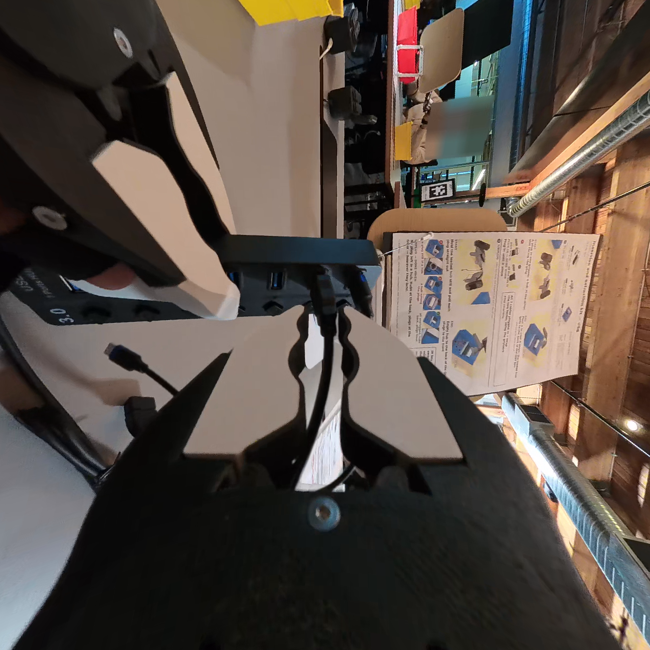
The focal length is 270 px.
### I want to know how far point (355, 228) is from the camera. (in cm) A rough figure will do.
Approximately 324 cm.

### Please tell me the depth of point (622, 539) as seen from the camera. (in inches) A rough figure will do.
Close to 91 in.

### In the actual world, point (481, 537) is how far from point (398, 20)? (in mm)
2540 mm

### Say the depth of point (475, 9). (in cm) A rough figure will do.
Somewhere near 141 cm.

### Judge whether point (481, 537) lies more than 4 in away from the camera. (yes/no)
No.

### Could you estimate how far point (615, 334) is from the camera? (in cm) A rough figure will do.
It's 348 cm away.

